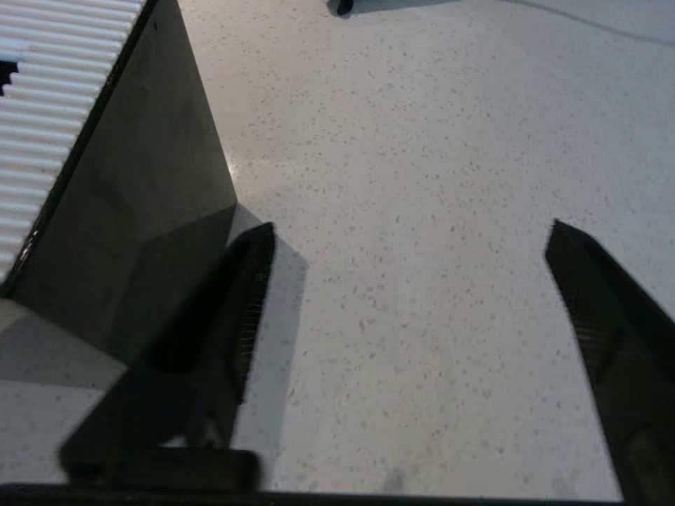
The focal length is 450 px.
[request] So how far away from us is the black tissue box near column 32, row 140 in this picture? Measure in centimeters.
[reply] 14 centimeters.
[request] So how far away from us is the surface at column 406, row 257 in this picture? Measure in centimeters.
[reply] 29 centimeters.
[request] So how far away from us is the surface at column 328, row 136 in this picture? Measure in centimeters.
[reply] 33 centimeters.
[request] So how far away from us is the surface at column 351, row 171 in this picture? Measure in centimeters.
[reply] 32 centimeters.
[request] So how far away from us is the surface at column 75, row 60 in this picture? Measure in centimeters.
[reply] 15 centimeters.
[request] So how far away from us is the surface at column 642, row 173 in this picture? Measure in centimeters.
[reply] 32 centimeters.
